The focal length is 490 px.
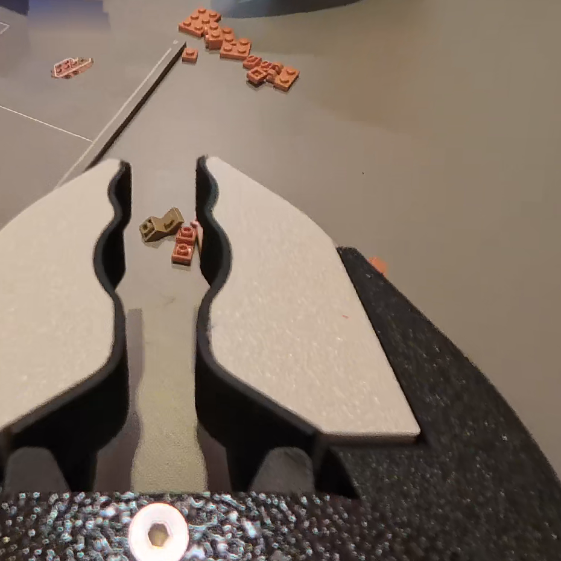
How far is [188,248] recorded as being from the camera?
19.4cm

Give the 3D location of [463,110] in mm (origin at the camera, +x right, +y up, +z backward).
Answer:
(89, 91, -267)

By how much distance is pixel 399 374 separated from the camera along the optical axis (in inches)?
3.11

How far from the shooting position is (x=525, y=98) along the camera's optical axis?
0.913ft

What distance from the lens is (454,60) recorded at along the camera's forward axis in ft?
0.94

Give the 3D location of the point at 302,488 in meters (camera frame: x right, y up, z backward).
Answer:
(0.001, -0.023, -0.063)

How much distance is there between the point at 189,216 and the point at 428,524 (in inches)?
6.40

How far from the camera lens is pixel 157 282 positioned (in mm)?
189

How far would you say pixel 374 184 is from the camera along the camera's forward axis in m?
0.23

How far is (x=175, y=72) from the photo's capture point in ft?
0.82

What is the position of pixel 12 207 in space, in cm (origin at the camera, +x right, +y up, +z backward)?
(-11.6, 3.1, -18.7)

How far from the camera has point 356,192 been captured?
0.752ft

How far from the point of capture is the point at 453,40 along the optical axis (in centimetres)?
29.6
